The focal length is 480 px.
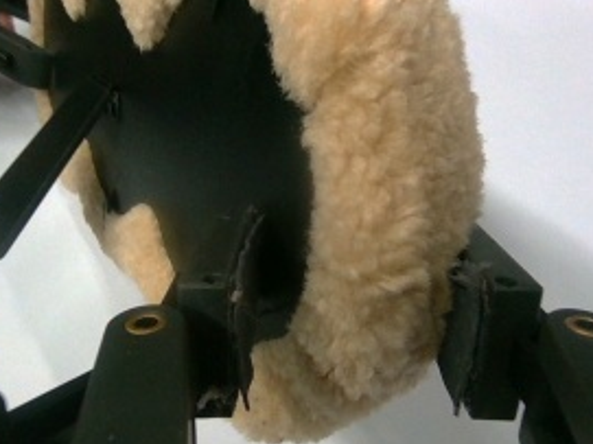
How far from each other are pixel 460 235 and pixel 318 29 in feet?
0.14

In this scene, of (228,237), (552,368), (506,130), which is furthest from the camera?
(506,130)

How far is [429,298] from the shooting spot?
8.2 cm

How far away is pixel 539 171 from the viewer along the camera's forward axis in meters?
0.22

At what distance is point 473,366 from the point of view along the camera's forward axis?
2.97 inches

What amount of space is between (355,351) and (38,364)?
0.20 m

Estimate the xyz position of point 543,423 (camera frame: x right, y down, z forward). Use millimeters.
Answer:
(34, 28, 65)

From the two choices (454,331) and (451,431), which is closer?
(454,331)

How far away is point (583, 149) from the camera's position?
0.22 m

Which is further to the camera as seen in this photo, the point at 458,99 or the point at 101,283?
the point at 101,283

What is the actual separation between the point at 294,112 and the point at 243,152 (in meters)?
0.03

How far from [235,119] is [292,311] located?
0.05m

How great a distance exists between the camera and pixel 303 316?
0.299 ft

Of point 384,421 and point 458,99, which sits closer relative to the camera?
point 458,99

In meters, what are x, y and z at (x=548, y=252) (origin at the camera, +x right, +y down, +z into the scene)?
(0.105, 0.013, 0.199)

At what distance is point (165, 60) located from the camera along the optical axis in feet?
0.47

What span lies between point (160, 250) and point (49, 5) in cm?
14.3

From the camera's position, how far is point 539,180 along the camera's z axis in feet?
0.71

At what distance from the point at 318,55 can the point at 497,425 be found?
0.15m

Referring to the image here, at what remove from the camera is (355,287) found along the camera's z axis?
0.08 meters

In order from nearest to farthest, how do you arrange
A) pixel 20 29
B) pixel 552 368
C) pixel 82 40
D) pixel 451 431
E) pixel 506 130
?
pixel 552 368, pixel 451 431, pixel 82 40, pixel 506 130, pixel 20 29

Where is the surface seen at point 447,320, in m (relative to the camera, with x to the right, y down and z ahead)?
(0.027, 0.017, 0.084)

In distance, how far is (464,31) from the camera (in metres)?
0.28
